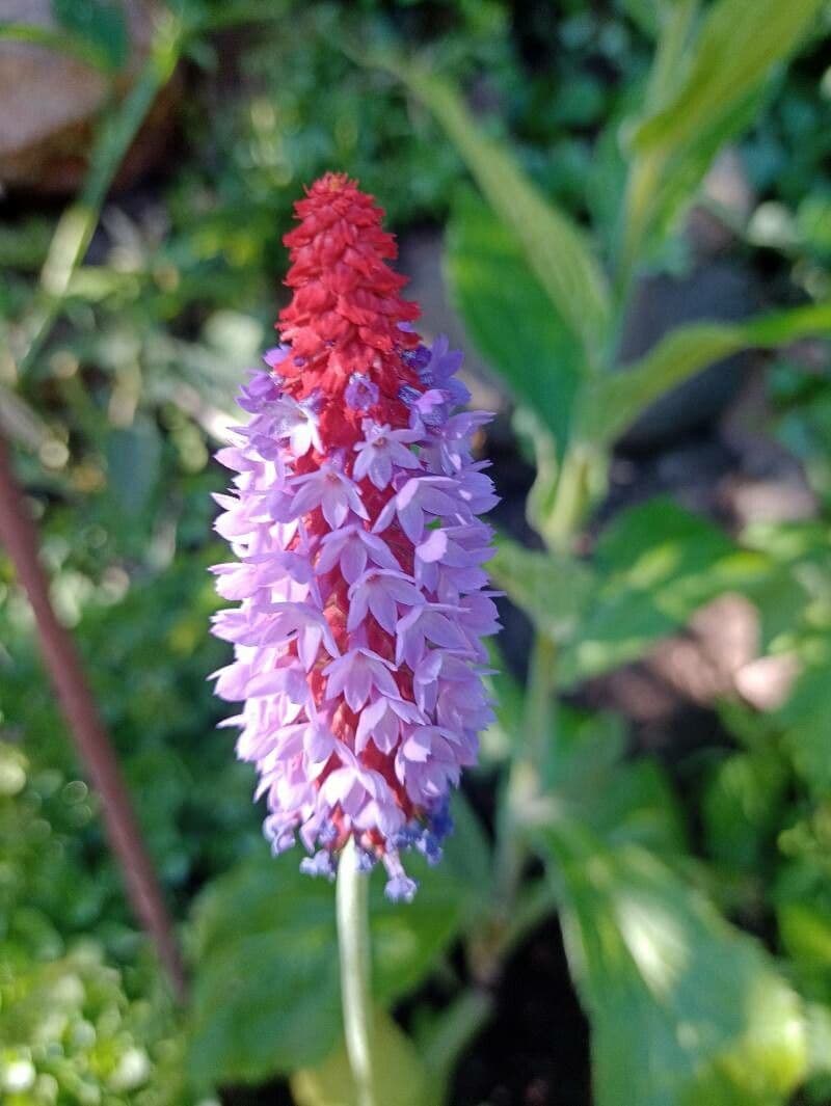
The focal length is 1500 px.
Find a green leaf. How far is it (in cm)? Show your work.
Position in the image: (521, 209)
Opposite edges: (397, 56), (606, 335)
Apparent size = √((606 − 397)² + (335 − 56)²) = 349 px
Real size ≈ 5.5 cm
Distance from the camera = focal length × real size ÷ apparent size = 1500 × 5.5 ÷ 349 = 23.6 cm
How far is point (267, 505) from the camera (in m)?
0.162
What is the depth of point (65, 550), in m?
0.332
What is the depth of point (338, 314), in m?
0.162
